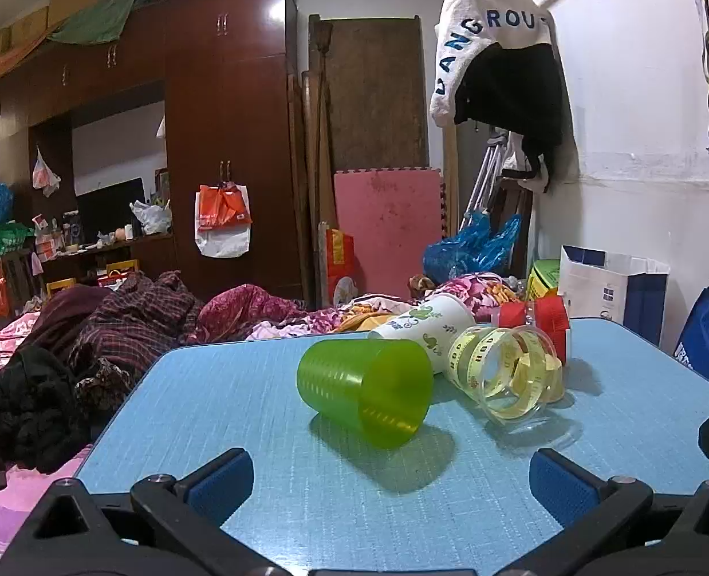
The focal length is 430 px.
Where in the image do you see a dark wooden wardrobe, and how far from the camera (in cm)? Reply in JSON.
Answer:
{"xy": [219, 120], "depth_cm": 224.6}

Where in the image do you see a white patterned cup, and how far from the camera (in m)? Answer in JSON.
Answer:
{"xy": [425, 323], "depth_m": 0.336}

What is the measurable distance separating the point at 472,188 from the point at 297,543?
2732 mm

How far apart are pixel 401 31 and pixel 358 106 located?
0.674 meters

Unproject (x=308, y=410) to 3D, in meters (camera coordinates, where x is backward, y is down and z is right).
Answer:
(-0.318, 0.094, -0.036)

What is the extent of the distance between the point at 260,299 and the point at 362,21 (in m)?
2.364

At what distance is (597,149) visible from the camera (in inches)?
42.06

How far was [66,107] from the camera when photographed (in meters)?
2.182

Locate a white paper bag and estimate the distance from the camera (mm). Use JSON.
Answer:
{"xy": [614, 286], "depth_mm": 727}

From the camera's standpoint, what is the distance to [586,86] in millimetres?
1071

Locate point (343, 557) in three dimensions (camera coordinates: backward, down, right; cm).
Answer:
(-17.6, 12.8, -0.8)

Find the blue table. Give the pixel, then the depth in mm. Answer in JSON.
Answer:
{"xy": [276, 498], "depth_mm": 221}

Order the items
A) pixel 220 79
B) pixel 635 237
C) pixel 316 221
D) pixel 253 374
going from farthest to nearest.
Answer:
pixel 316 221, pixel 220 79, pixel 635 237, pixel 253 374

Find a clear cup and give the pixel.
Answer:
(505, 375)

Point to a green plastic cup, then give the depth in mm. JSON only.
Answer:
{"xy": [365, 390], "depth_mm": 250}

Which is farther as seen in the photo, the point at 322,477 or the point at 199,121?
the point at 199,121

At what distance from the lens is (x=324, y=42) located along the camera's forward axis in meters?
2.617

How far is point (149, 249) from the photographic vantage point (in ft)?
7.877

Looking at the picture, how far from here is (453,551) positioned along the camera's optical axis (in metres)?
0.174

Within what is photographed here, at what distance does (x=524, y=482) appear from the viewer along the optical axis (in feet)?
0.712

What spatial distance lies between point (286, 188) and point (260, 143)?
306 millimetres

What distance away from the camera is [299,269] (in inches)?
96.85
